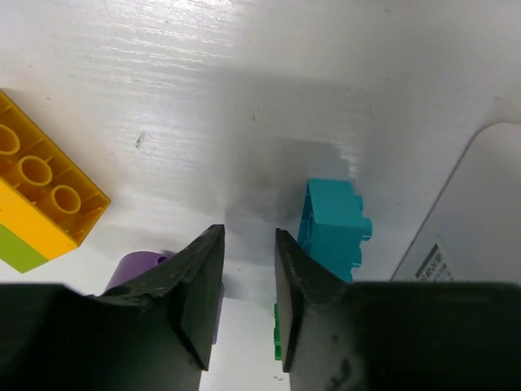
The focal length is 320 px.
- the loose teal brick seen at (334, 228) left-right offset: 1.3 in to the right
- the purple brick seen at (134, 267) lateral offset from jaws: 2.3 in to the left
